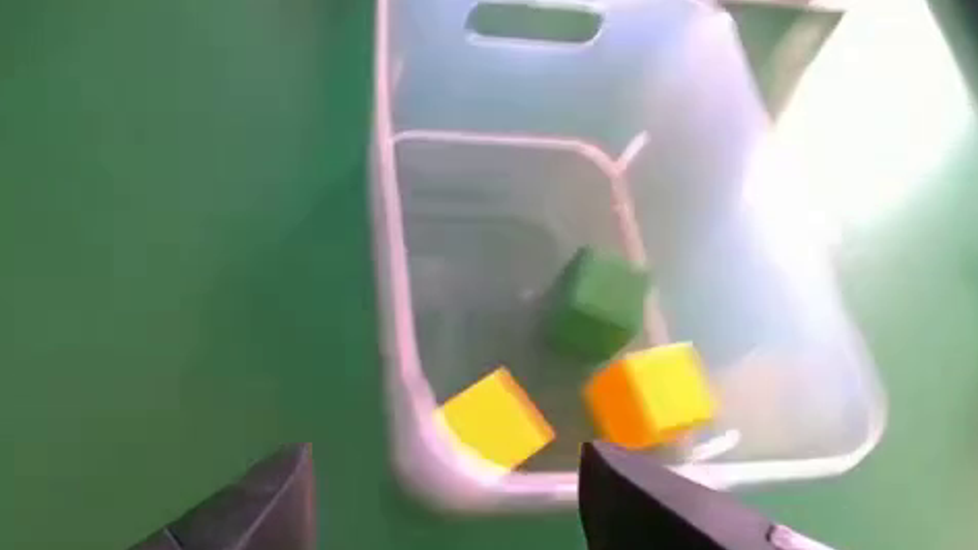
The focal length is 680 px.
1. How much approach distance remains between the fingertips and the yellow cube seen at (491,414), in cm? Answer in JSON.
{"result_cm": 10.8}
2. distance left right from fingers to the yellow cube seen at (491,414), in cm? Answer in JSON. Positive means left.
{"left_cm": -2.2}
